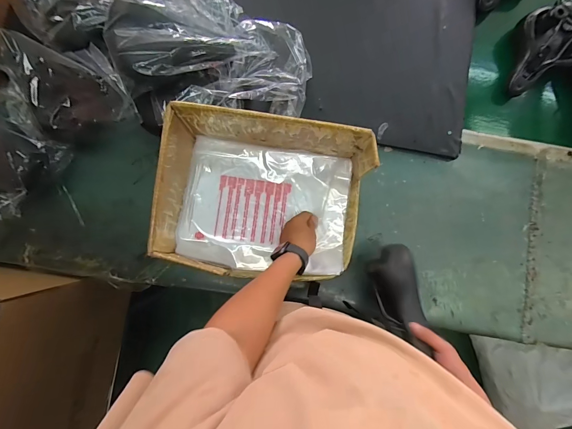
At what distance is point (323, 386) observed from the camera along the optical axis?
232 millimetres

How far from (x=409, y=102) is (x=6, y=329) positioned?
1014 mm

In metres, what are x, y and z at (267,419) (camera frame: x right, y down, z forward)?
(-0.013, 0.143, 0.211)

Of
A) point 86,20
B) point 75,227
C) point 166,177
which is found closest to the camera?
point 166,177

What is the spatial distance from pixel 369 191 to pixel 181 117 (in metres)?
0.489

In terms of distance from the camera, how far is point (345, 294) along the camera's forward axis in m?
0.763

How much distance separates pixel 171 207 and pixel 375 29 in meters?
0.712

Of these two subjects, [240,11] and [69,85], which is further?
[240,11]

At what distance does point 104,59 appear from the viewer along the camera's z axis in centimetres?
64.1

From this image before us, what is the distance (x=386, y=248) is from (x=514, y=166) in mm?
456

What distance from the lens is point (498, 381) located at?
1.290 metres

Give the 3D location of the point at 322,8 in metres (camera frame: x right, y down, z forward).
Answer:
(0.101, -0.571, 0.839)

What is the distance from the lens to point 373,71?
814 millimetres

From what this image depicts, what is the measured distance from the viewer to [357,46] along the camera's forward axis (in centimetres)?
82.3

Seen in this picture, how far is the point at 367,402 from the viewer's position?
217 millimetres

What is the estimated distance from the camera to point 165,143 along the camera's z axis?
56.6 cm

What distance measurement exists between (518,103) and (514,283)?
0.698m

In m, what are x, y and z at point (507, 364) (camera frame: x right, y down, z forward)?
(0.938, 0.633, 1.280)

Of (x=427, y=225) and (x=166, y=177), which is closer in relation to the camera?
(x=166, y=177)

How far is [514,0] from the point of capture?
2.903 feet

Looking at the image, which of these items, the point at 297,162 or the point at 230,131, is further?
the point at 297,162

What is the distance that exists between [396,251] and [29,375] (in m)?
0.835

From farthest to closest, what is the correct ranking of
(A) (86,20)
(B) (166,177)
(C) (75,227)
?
(C) (75,227) → (A) (86,20) → (B) (166,177)
